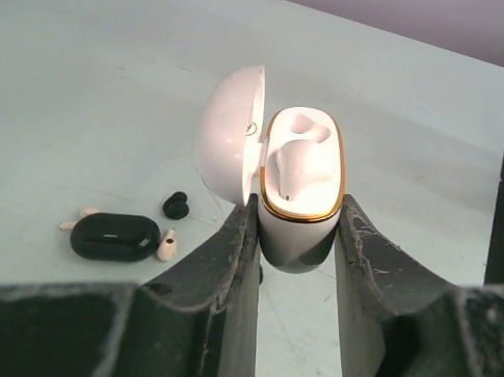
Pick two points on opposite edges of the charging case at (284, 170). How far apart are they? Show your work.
True span ≈ 4.9 cm
Opposite edges: (216, 86), (333, 230)
Span in pixels = √((333 − 216)² + (230 − 86)²) = 186 px
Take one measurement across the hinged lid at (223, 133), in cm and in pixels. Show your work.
True span ≈ 1.6 cm
Opposite edges: (200, 132), (261, 135)
Span in pixels = √((261 − 200)² + (135 − 132)²) = 61 px
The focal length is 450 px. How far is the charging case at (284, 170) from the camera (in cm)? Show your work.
Depth = focal length × true span ÷ span in pixels = 450 × 4.9 ÷ 186 = 11.9 cm
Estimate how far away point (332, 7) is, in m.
0.74
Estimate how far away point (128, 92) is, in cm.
50.3
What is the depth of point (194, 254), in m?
0.09
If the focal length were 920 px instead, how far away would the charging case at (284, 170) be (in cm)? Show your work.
Depth = focal length × true span ÷ span in pixels = 920 × 4.9 ÷ 186 = 24.2 cm
